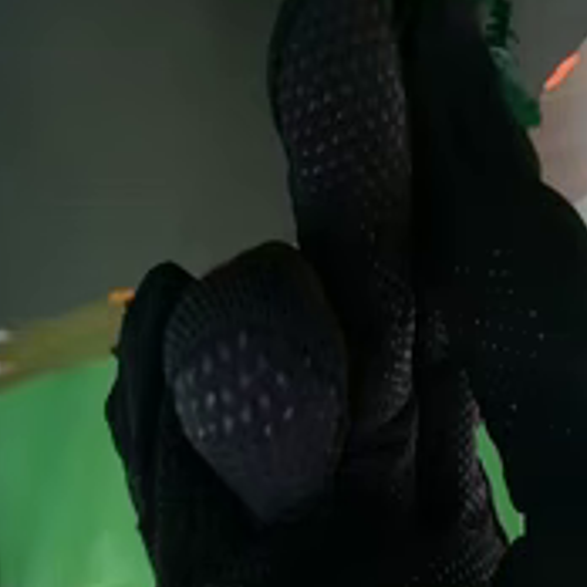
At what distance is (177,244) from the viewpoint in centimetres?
28.0

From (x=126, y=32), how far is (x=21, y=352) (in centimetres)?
28.2

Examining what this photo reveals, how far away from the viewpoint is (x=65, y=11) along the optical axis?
131 millimetres

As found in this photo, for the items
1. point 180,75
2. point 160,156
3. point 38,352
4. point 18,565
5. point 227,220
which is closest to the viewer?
point 180,75

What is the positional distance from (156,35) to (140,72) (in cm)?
1.5

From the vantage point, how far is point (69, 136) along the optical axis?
174 mm

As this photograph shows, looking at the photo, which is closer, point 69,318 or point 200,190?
point 200,190

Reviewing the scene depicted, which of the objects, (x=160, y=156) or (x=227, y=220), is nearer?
(x=160, y=156)

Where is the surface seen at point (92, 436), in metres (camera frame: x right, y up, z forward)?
(-0.625, -0.254, 1.241)

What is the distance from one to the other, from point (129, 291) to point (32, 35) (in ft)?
0.625

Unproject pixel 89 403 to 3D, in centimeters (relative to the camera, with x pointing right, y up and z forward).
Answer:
(-64.1, -19.6, 125.5)

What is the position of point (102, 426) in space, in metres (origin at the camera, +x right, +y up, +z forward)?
(-0.598, -0.238, 1.249)

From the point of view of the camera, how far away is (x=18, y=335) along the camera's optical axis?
31.9 cm

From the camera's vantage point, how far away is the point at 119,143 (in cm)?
18.6

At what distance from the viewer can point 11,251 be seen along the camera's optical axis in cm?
22.9

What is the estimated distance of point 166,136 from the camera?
0.191 m

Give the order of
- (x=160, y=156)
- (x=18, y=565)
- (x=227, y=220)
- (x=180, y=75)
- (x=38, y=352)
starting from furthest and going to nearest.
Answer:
(x=18, y=565)
(x=38, y=352)
(x=227, y=220)
(x=160, y=156)
(x=180, y=75)

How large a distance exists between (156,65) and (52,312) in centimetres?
20.3

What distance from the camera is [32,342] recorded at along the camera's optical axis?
1.098ft

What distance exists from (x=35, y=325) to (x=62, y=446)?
1.084m

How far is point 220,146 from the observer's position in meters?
0.210

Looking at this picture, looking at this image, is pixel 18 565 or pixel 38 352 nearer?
pixel 38 352

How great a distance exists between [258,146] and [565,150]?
0.283 m
